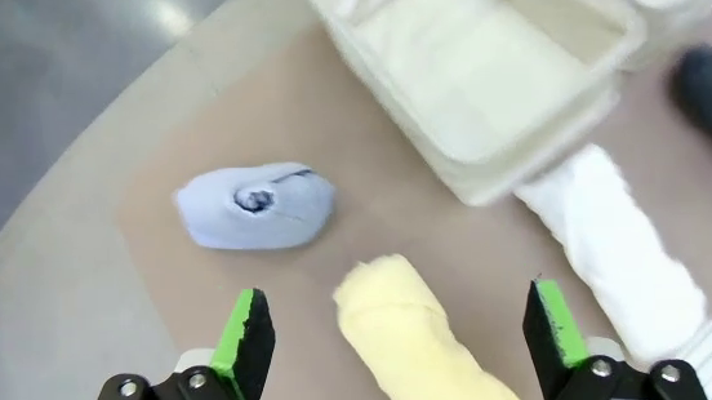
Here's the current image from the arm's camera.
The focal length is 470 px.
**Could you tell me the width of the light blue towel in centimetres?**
8.9

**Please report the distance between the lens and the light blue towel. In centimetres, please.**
34.2

